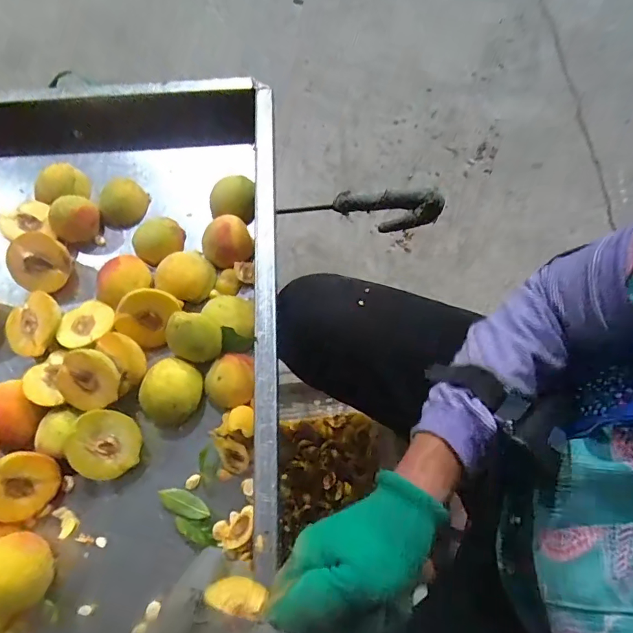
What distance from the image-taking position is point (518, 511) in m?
0.390

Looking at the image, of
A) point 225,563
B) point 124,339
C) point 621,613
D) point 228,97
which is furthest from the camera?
point 228,97

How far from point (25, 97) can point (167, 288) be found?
34.6 cm

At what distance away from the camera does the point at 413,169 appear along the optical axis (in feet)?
3.534

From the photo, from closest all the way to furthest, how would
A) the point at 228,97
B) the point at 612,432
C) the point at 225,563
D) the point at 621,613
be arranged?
the point at 621,613 < the point at 612,432 < the point at 225,563 < the point at 228,97

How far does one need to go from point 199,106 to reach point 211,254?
0.215m

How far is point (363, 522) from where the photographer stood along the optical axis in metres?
0.263

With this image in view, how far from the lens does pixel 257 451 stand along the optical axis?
1.320ft

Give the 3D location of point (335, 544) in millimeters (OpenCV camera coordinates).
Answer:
(11, 134, 253)

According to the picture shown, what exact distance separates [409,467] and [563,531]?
107 mm

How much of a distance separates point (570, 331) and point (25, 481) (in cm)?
48.3

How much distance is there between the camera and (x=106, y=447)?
0.406m

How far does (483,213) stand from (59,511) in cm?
98.3

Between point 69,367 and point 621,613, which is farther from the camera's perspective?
point 69,367

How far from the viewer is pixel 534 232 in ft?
3.332

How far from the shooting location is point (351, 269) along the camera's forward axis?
98.4 cm

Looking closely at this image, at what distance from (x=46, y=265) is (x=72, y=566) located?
307 mm

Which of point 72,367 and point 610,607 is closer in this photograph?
point 610,607

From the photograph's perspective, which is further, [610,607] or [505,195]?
[505,195]

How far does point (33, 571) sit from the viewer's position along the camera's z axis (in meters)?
0.370

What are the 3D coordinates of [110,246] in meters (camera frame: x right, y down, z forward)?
(-0.250, -0.085, 0.521)

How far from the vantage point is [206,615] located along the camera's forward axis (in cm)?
22.2

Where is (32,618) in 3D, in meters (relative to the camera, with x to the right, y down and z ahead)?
(-0.251, 0.267, 0.378)
